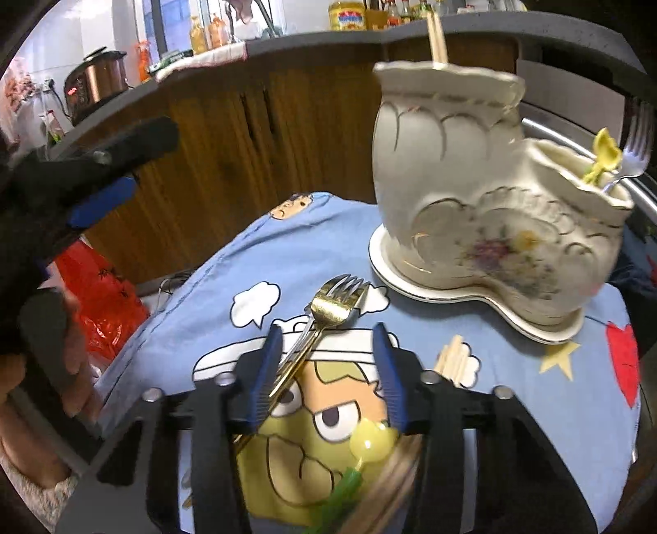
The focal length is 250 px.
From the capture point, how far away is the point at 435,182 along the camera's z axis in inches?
4.02

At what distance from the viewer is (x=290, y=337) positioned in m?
0.17

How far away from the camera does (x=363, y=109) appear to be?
658mm

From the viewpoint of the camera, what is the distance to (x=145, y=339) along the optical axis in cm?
16.8

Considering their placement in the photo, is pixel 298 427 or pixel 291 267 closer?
pixel 298 427

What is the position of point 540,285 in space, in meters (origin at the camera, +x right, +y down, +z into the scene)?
(0.116, 0.008, 0.099)

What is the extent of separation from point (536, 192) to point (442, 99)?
0.207ft

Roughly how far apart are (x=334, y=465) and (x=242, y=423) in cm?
7.8

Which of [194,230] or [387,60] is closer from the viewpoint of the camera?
[387,60]

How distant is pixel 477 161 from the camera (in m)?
0.09

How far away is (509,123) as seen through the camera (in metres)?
0.08

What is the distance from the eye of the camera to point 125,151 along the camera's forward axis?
65 mm

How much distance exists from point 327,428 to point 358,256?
0.14 meters

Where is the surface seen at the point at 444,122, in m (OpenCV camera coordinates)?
(0.050, -0.063, 0.086)

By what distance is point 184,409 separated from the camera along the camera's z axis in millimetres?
63

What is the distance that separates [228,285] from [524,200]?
21.9 cm

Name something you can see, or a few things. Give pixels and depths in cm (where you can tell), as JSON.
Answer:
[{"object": "red bag", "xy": [99, 288]}, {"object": "yellow-topped utensil", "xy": [606, 152]}, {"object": "fork", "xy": [635, 152]}, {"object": "cream ceramic holder", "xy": [452, 197], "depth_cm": 10.2}, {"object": "yellow-headed green utensil", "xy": [370, 448], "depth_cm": 10.8}, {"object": "blue cartoon cloth", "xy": [255, 263], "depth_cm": 22.1}]

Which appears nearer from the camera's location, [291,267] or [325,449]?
[325,449]
